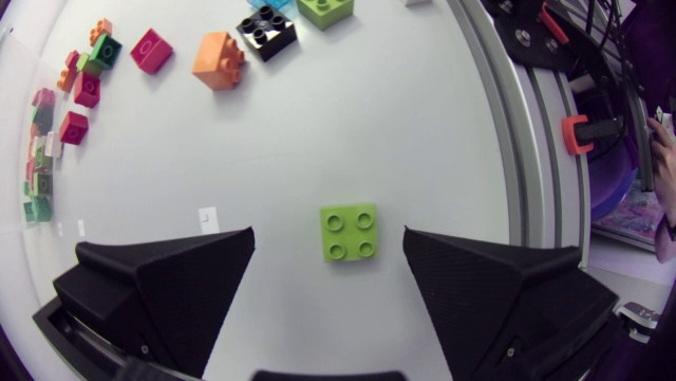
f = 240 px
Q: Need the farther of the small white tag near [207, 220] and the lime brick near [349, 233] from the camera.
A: The small white tag, by depth.
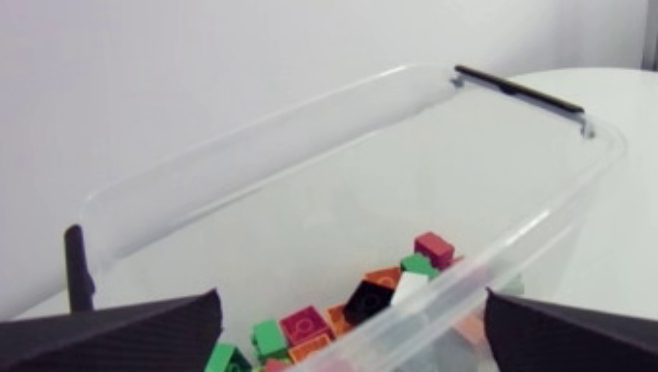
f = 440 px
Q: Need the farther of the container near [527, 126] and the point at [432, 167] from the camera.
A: The point at [432, 167], by depth.
